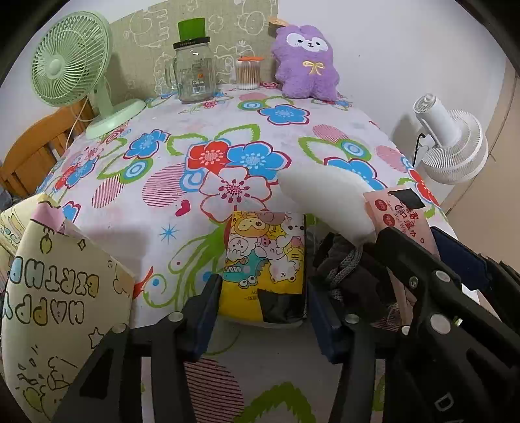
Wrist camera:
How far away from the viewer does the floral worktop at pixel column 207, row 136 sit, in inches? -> Looks like 9.6 in.
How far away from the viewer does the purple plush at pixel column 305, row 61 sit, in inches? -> Looks like 11.3 in.
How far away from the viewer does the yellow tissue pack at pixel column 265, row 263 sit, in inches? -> Looks like 4.5 in.
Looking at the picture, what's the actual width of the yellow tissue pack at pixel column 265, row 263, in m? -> 0.047 m, roughly.
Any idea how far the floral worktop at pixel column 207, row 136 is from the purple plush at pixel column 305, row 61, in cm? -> Around 26.6 cm.
